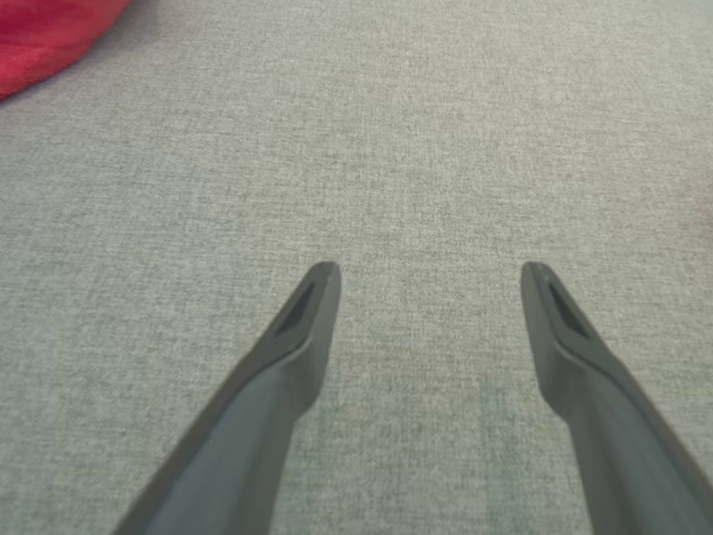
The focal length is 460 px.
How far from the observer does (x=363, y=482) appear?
0.387 feet

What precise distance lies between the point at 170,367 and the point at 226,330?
0.056ft

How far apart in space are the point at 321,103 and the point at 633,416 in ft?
0.56

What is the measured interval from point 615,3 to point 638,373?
0.28 m

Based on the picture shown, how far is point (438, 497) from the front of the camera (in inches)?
4.55

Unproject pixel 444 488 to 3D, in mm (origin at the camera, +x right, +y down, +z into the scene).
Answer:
(23, 57, 117)

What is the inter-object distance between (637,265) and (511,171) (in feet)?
0.19

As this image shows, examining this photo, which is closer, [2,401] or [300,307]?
[300,307]

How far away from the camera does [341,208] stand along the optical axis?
162 mm

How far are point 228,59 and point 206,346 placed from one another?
14.4 cm

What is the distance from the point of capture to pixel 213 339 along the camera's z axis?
137 mm

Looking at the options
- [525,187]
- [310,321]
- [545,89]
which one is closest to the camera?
[310,321]

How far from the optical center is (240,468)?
66mm

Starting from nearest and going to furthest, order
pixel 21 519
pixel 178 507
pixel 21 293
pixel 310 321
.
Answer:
pixel 178 507 → pixel 310 321 → pixel 21 519 → pixel 21 293

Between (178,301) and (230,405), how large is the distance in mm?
80

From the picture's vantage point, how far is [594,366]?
0.234ft

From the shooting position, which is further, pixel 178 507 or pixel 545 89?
pixel 545 89

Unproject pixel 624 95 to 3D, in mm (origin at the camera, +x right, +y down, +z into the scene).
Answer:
(130, -84, 204)

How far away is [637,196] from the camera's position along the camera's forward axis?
165 mm

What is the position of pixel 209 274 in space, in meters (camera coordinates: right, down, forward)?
(-0.045, 0.002, 0.148)

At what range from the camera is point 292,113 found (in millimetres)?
191

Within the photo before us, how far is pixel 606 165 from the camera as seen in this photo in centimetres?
17.5

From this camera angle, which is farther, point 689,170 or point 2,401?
point 689,170
